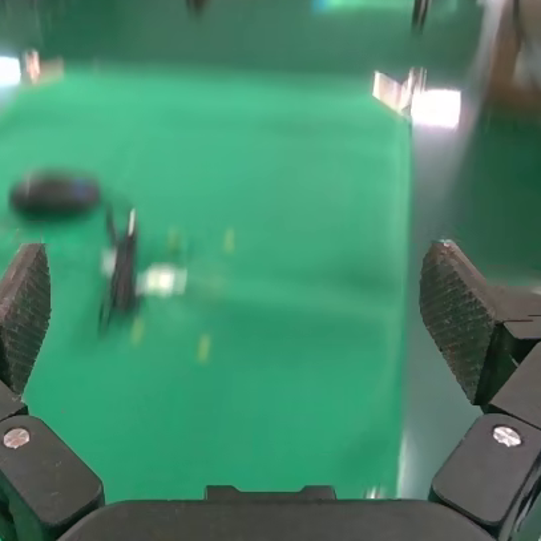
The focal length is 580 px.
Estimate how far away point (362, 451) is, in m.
0.460
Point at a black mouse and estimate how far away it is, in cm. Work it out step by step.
Pixel: (48, 194)
Opposite edges: (11, 194), (100, 194)
Size in pixels = 100 - 11 = 89 px
Actual size ~ 10.8 cm
Distance = focal length * actual size / size in pixels = 580 * 10.8 / 89 = 70.4 cm
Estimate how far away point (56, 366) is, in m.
0.533
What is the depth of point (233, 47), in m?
2.558
